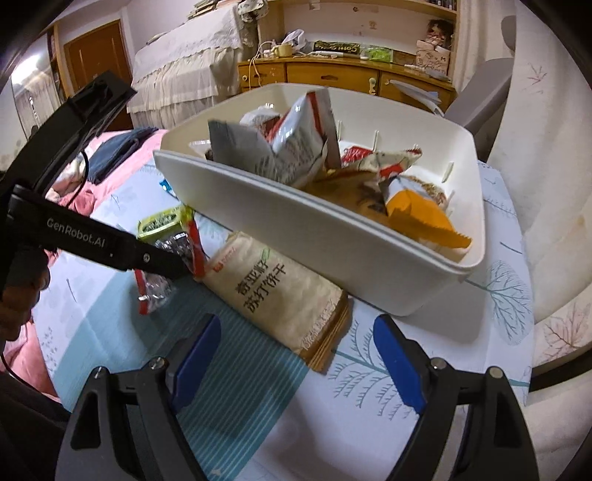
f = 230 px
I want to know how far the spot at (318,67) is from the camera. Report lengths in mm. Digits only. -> 829
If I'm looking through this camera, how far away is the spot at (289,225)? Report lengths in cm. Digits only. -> 14.6
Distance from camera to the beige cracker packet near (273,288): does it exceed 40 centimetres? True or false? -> false
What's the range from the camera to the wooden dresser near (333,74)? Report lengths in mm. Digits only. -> 829
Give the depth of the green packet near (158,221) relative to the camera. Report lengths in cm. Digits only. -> 20.7
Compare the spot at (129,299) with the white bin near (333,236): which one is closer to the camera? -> white bin near (333,236)
